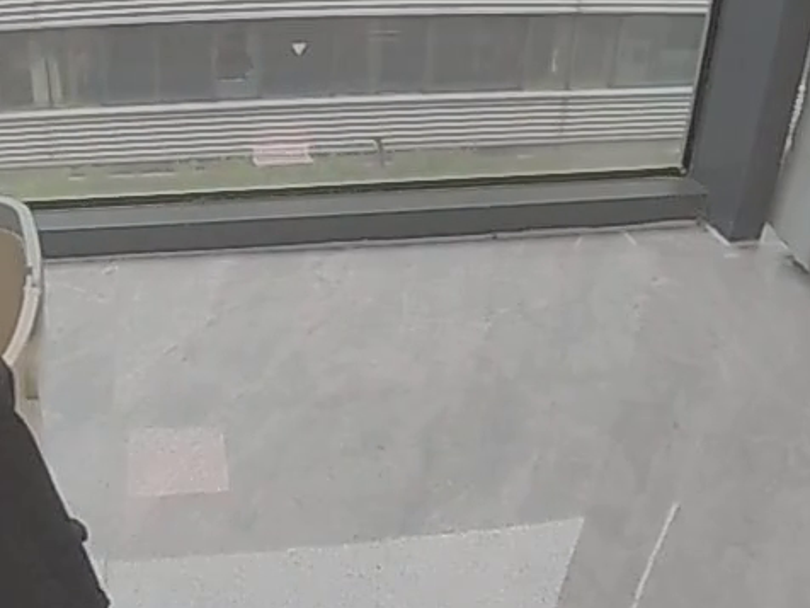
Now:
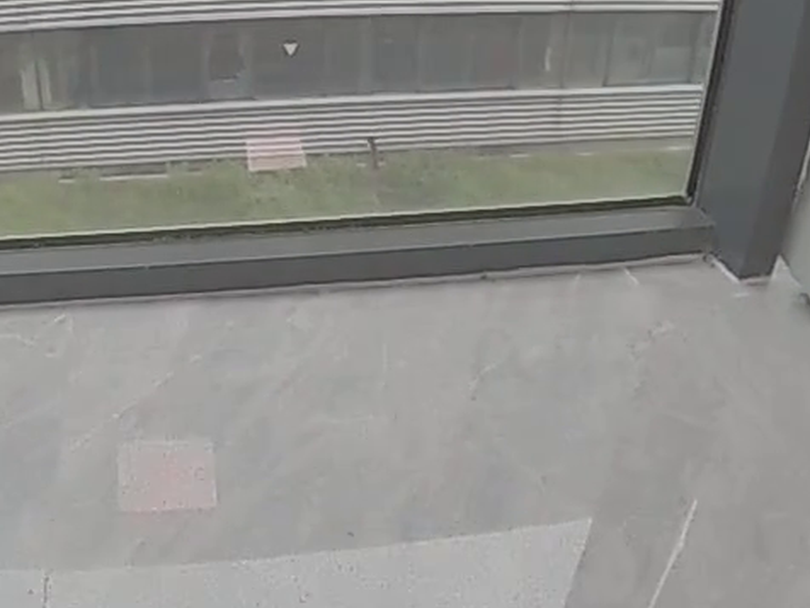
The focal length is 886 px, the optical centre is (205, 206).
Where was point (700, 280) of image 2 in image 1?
[694, 242]
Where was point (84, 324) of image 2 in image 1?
[129, 274]
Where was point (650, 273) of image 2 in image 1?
[648, 235]
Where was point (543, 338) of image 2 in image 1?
[549, 289]
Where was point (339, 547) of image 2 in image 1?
[369, 459]
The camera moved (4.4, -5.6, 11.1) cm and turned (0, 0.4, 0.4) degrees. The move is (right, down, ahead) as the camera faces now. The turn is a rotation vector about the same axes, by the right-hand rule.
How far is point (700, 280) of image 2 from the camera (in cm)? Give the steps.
Match in image 1: (694, 242)
Lens distortion: too large to triangulate
Depth ≈ 118.9 cm
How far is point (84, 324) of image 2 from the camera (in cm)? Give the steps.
Match in image 1: (129, 274)
Lens distortion: small
With the camera's turn undone = (129, 274) rotated by (0, -0.4, -0.4) degrees = (123, 275)
Shift in y = 275 − 324 = -49 px
Pixels from centre = 275 − 206 = 69 px
Depth = (focal length × move down − pixels from centre × move ahead) / shift = (886 × (-5.6) − 69 × 11.1) / (-49) = (-4961.6 − 765.9) / (-49) = -5727.5 / (-49) = 116.9 cm
